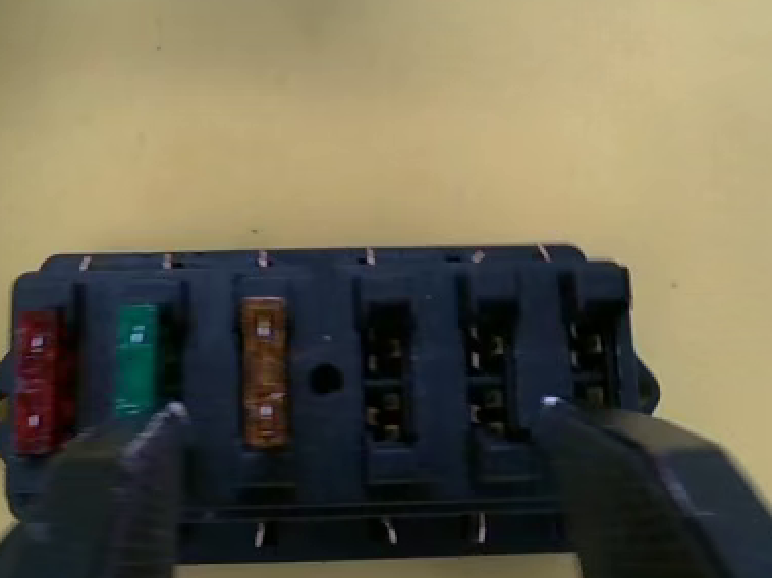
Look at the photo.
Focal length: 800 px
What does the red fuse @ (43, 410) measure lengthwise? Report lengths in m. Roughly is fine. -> around 0.02 m
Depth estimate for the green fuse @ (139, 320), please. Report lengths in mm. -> around 115 mm
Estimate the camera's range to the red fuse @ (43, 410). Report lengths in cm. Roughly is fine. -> around 11 cm
